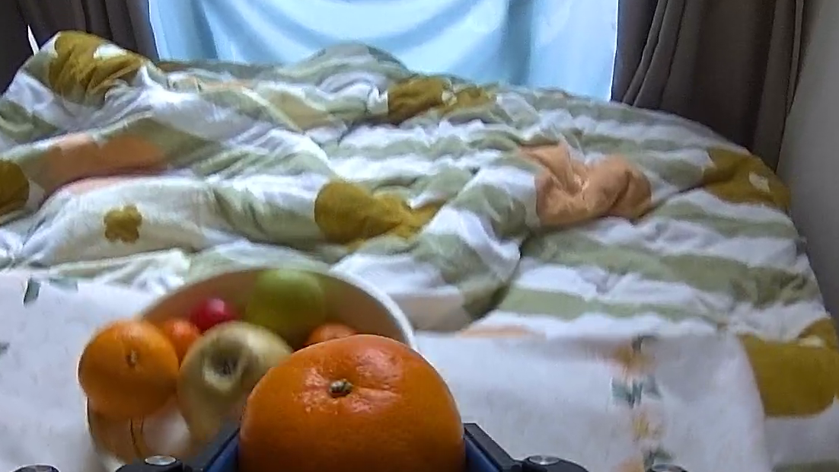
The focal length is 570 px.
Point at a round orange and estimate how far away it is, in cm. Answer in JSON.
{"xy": [349, 434], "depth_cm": 11.0}
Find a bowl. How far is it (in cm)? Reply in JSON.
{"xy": [354, 303], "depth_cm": 36.2}
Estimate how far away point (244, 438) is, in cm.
12.1
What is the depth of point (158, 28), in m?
1.481
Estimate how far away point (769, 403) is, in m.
0.409
